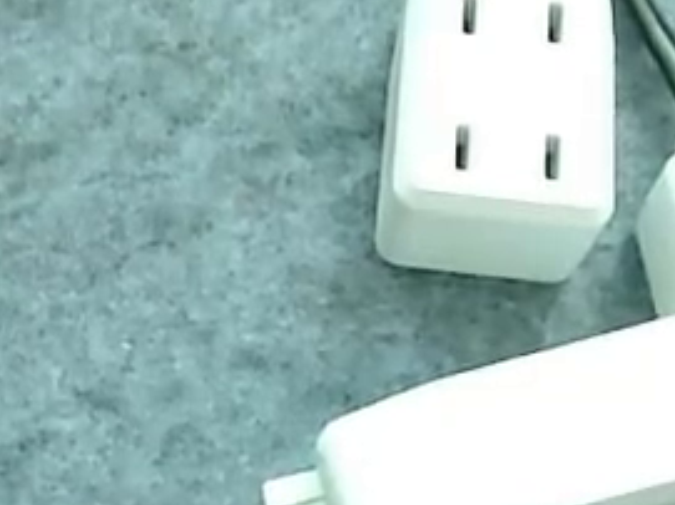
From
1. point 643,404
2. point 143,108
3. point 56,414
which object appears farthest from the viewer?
point 143,108

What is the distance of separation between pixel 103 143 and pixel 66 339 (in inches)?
1.33

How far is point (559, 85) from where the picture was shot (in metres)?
0.162

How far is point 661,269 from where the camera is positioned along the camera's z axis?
0.164 metres

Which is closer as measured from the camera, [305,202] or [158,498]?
[158,498]

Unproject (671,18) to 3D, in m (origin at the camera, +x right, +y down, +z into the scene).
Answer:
(0.053, -0.037, 0.193)

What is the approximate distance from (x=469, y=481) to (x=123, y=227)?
6.9cm

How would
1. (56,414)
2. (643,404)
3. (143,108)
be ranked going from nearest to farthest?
(643,404)
(56,414)
(143,108)

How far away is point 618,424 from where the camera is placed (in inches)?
5.22

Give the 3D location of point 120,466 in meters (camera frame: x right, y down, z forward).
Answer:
(-0.030, 0.030, 0.153)

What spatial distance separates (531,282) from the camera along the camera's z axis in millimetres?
169

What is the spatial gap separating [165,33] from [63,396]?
6.4cm

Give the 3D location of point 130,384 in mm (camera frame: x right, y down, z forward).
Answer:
(-30, 19, 158)

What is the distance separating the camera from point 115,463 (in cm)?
15.3

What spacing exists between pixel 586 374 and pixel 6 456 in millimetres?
79

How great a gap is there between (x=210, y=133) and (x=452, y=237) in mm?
44

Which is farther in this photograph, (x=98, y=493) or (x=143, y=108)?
(x=143, y=108)

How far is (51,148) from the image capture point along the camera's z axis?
17.5cm

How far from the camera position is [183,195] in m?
0.173

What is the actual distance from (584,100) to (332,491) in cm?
6.6

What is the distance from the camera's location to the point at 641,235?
17.0 cm

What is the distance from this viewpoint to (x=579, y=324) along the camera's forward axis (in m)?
0.167

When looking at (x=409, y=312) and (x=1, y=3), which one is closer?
(x=409, y=312)
